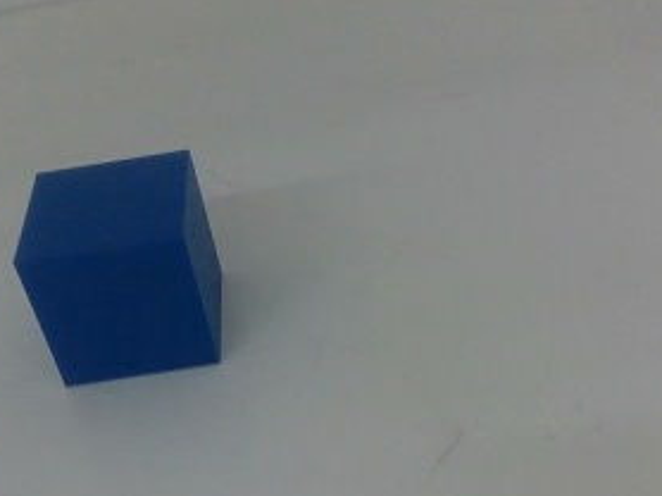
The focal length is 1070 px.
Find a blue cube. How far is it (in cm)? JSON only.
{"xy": [117, 273], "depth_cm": 31.6}
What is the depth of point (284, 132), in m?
0.455
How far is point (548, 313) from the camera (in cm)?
34.0
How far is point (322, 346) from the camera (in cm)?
34.5
